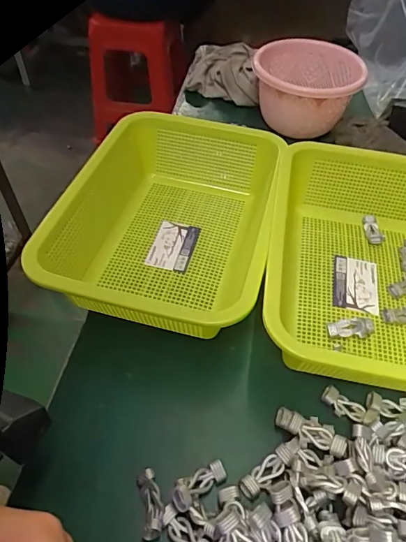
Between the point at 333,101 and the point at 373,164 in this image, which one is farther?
the point at 333,101

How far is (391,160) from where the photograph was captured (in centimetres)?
45.0

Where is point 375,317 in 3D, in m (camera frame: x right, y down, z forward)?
(0.162, 0.044, 0.398)

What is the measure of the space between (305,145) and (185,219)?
150mm

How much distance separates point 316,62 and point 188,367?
0.47 m

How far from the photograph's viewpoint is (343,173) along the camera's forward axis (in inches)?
18.35

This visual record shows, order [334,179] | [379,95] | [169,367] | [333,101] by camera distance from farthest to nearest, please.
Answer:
[379,95], [333,101], [334,179], [169,367]

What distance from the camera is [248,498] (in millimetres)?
300

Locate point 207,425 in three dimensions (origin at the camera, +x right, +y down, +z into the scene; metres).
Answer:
(0.004, 0.125, 0.343)

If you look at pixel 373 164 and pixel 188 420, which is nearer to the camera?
pixel 188 420

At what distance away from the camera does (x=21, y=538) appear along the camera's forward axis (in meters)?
0.19

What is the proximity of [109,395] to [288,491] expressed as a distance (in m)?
0.15

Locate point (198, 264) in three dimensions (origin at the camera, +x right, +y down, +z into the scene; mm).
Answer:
(-5, -7, 439)

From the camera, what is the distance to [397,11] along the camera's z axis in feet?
2.09

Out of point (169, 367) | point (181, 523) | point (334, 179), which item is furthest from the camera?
point (334, 179)

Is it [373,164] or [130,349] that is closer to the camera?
[130,349]

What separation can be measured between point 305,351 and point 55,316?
40.12 inches

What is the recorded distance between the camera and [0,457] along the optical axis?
0.26 metres

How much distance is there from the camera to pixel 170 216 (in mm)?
477

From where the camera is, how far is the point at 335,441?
0.31 meters

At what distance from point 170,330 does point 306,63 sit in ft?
1.45

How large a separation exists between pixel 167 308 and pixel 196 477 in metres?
0.12

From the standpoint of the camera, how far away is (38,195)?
1418 millimetres
